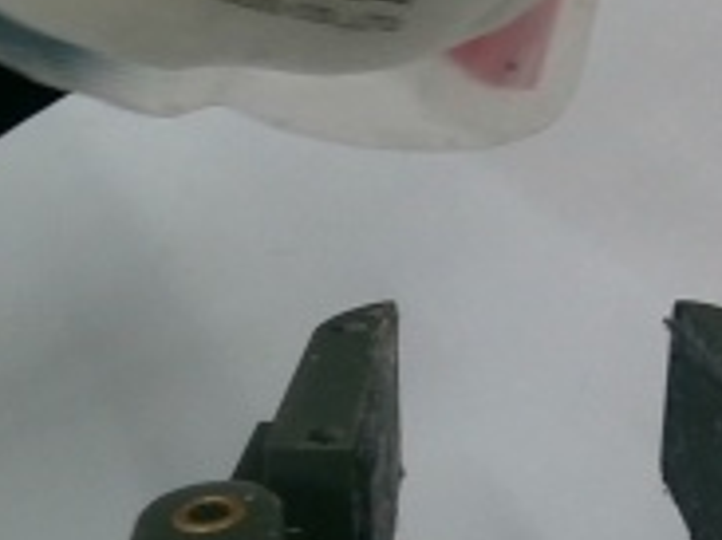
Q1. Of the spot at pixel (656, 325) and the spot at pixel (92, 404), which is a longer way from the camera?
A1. the spot at pixel (92, 404)

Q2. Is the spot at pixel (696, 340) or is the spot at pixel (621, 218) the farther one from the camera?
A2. the spot at pixel (621, 218)

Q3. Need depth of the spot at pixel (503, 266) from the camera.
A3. 24.0cm

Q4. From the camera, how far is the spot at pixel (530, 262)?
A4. 23.7cm

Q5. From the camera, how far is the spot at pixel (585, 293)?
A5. 22.1cm

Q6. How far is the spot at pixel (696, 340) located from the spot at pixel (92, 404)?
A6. 22.1cm

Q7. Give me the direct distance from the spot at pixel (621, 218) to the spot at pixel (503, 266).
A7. 3.5cm

